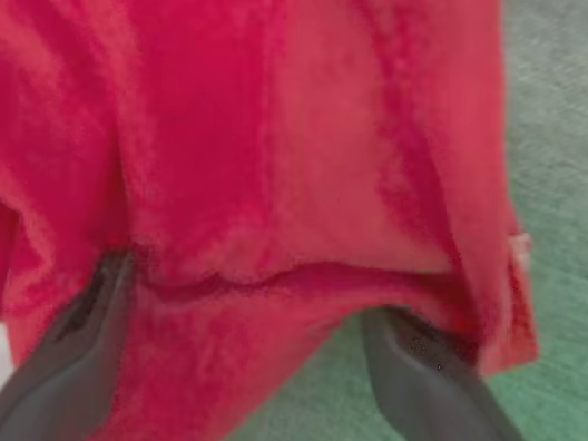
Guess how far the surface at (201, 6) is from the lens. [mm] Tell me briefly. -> I'd estimate 91 millimetres.
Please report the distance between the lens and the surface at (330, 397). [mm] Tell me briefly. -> The surface at (330, 397) sits about 118 millimetres away.
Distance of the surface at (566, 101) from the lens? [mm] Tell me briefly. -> Approximately 101 millimetres.
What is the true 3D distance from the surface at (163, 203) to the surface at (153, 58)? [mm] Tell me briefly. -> 26 millimetres
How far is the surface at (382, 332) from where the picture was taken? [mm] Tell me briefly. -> The camera is 91 millimetres from the surface at (382, 332).
